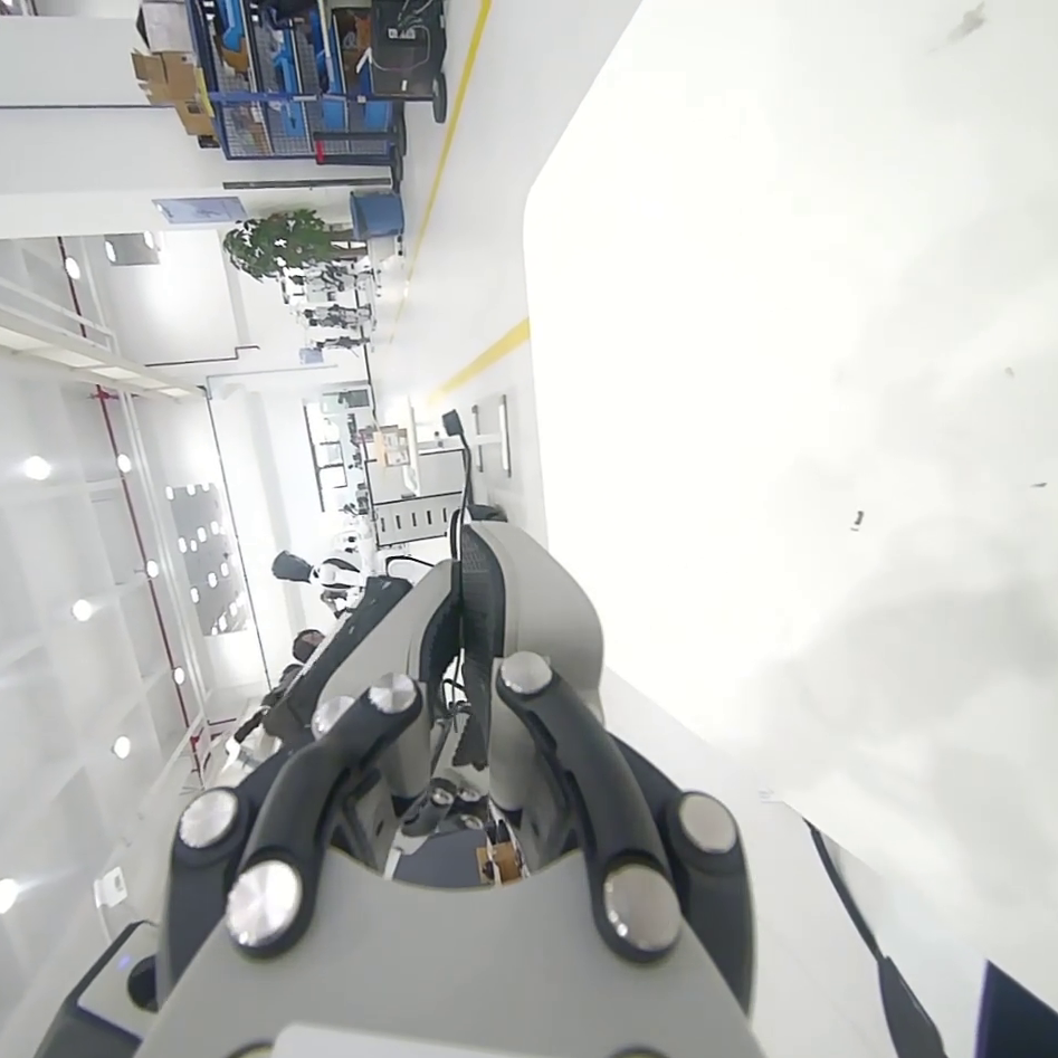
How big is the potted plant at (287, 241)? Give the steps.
True span ≈ 108.4 cm
Opposite edges: (228, 256), (338, 230)
Apparent span = √((338 - 228)² + (256 - 230)²) = 113 px
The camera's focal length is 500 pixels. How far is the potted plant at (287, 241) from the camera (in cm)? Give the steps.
Depth = focal length × true span / apparent span = 500 × 108.4 / 113 = 479.6 cm
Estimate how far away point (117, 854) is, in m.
5.369
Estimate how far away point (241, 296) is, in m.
6.280
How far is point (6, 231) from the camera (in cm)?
423.8
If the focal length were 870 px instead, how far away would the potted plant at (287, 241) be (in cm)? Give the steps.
Depth = focal length × true span / apparent span = 870 × 108.4 / 113 = 834.6 cm
